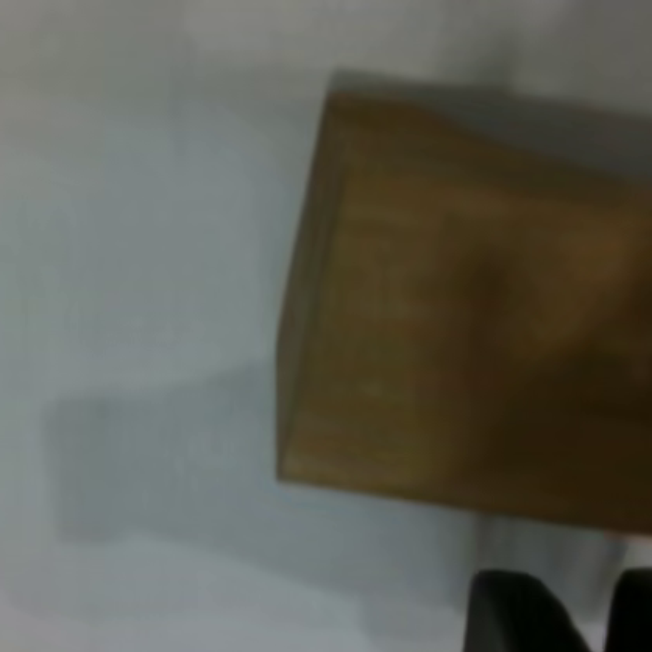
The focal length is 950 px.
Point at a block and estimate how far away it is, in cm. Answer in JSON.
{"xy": [484, 312], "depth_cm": 10.0}
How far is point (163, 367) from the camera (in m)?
0.14
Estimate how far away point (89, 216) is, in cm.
13.1
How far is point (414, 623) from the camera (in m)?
0.16
